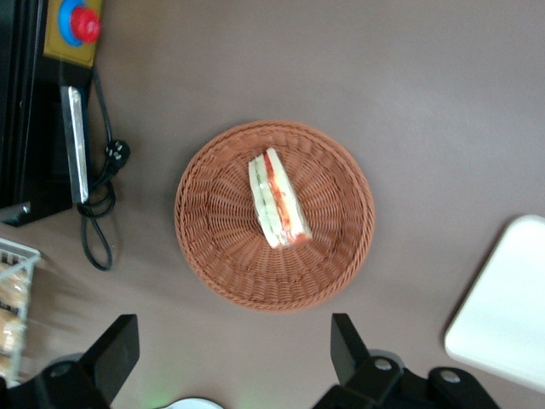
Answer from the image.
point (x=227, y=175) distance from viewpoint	51 centimetres
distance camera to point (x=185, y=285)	58 centimetres
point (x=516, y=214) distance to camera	51 centimetres
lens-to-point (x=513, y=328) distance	55 centimetres
